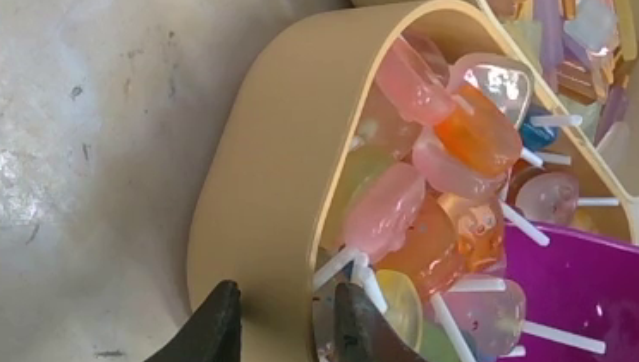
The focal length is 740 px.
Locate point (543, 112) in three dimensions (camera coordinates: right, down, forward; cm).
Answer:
(6.3, -1.9, 21.3)

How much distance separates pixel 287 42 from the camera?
169 mm

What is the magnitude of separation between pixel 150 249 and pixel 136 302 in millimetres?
12

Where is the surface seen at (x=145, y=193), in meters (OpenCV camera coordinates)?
(-0.038, 0.003, 0.161)

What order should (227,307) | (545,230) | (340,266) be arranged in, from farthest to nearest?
(545,230)
(340,266)
(227,307)

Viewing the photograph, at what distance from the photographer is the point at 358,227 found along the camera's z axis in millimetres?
154

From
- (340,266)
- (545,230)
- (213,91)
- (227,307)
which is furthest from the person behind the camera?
(545,230)

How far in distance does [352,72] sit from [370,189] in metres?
0.026

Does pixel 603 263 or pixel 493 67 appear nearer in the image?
pixel 493 67

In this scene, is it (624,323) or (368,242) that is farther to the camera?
(624,323)

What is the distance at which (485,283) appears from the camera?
0.181 metres

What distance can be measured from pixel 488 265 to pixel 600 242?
55mm

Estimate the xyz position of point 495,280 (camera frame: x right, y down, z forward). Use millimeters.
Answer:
(43, 25, 185)

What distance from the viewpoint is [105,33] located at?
15.1 centimetres

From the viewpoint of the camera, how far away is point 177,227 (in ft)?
0.554

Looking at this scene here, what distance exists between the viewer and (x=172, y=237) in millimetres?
168

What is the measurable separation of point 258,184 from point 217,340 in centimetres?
4.8

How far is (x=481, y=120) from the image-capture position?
0.175 metres

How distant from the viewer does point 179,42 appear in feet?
0.544

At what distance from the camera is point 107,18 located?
0.151 m

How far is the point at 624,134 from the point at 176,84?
210 millimetres

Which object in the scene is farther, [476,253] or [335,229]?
[476,253]

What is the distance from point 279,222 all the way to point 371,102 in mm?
34
